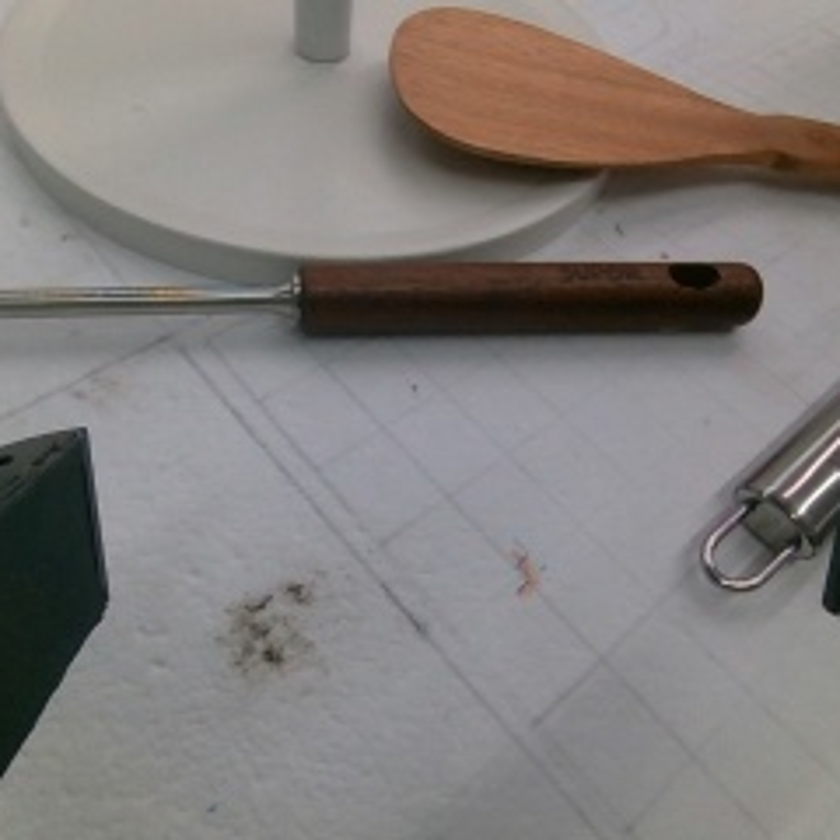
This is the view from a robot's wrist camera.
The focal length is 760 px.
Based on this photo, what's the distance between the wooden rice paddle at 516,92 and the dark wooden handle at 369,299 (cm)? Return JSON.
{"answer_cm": 10}
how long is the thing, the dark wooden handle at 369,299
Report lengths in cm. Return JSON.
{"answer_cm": 12}
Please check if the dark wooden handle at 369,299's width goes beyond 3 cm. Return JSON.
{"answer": false}
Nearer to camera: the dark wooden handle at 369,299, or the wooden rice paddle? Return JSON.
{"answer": "dark wooden handle"}
